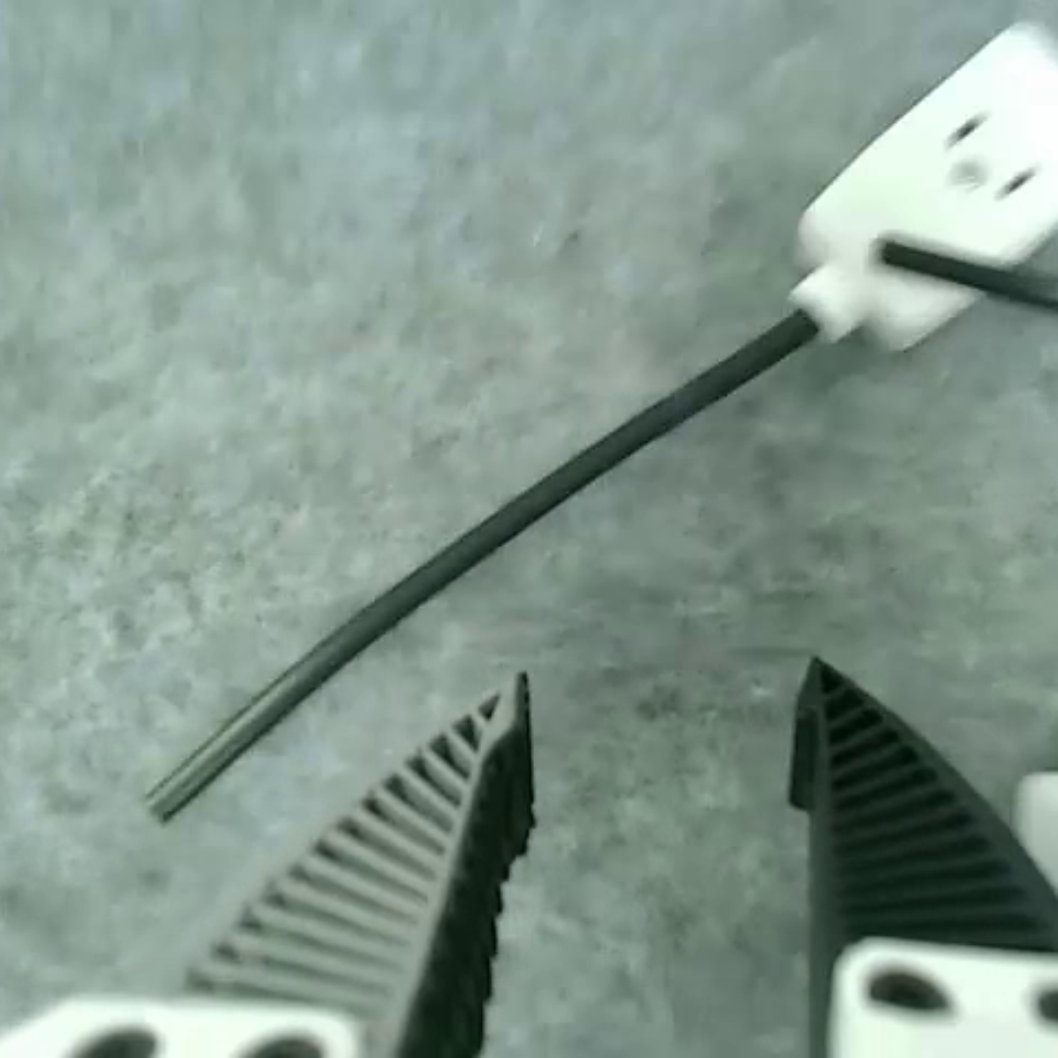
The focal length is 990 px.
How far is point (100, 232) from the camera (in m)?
0.171
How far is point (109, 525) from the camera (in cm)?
16.0
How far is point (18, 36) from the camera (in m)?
0.177
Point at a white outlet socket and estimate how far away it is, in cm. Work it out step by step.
Pixel: (1019, 137)
Opposite edges: (891, 126), (1010, 262)
Span in pixels = √((1010 - 891)² + (262 - 126)²) = 181 px
Physical span ≈ 3.0 cm
Distance = focal length · physical span / span in pixels = 990 · 3.0 / 181 = 16.4 cm
